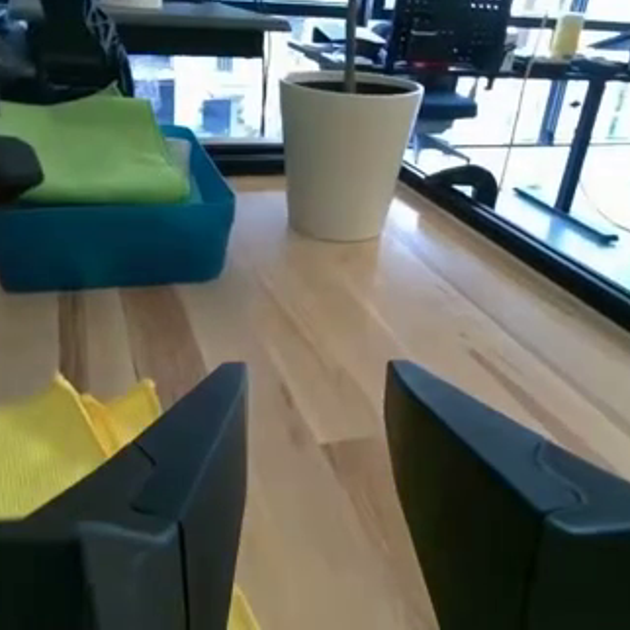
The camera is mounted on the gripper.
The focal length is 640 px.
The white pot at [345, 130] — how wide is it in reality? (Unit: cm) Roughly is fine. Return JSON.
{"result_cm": 11}

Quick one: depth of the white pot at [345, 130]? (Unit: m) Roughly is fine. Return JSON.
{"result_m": 0.54}

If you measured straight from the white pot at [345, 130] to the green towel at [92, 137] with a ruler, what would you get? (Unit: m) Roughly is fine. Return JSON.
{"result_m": 0.21}

